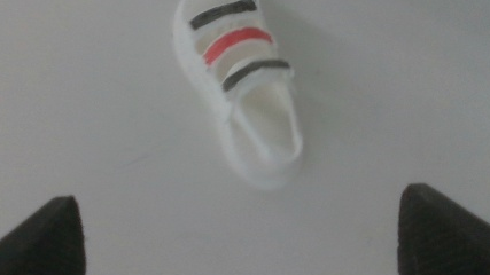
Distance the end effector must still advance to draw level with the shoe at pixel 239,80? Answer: 16.2 cm
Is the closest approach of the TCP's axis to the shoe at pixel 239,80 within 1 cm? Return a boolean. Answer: False
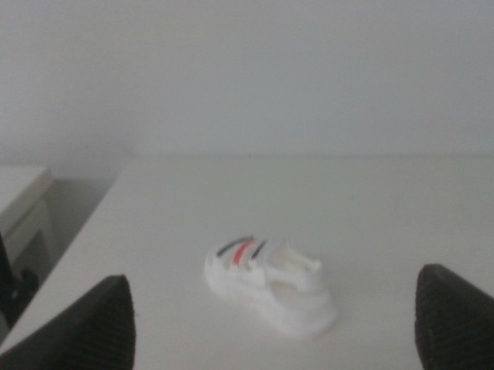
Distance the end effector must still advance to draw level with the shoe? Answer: 20.6 cm
